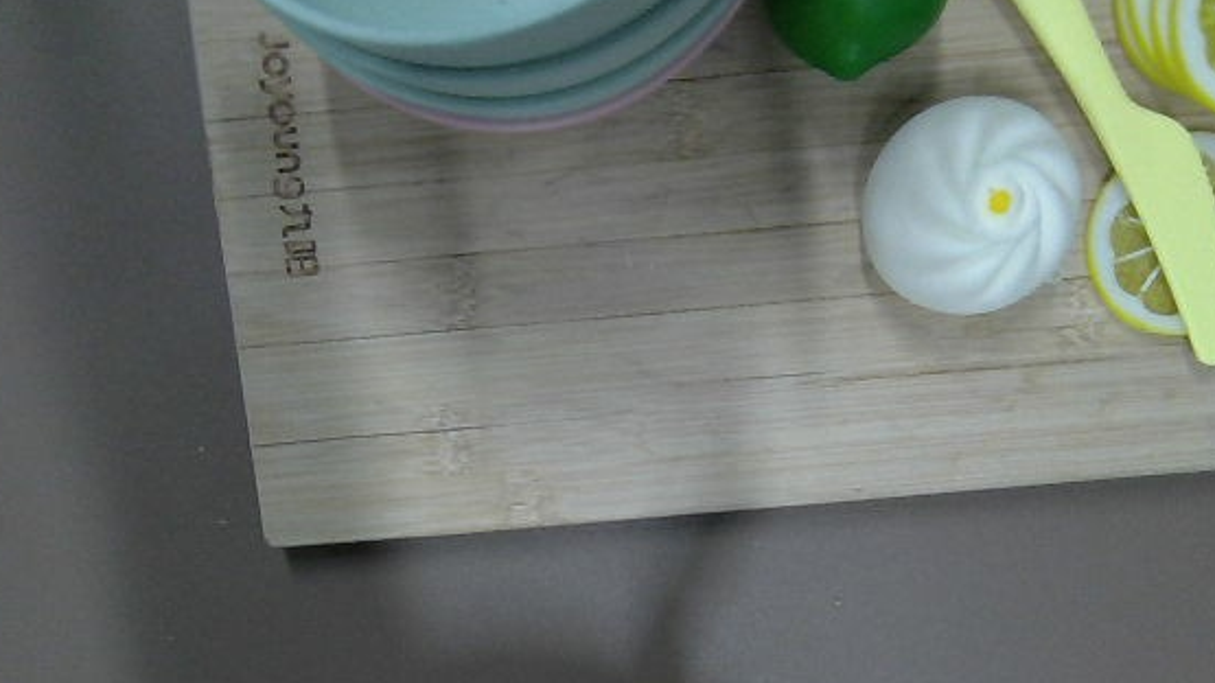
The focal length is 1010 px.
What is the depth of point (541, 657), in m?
0.346
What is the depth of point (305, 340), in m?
0.313
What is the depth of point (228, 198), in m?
0.306
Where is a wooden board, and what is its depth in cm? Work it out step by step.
Pixel: (625, 316)
Edges: (733, 22), (770, 506)
Apparent span = sqrt((770 - 733)**2 + (506 - 22)**2) = 485 px
Real span ~ 14.6 cm
Depth = focal length * real span / apparent span = 1010 * 14.6 / 485 = 30.4 cm
